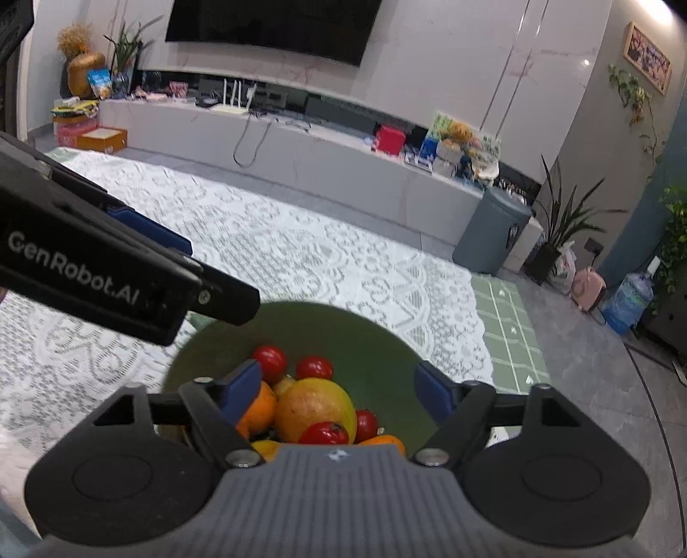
Operator: Need the farther of the point at <346, 420> and the point at <191, 63> from the camera.
Robot: The point at <191, 63>
Operator: Between the point at <543, 505> and the point at <599, 235>, which is further from where the shot was taken?
Robot: The point at <599, 235>
Operator: So how far away from us is the point at <241, 447> in this picture?
Robot: Approx. 59mm
Operator: Which object, the point at <508, 408> or the point at <494, 56>, has more distance to the camera?
Robot: The point at <494, 56>
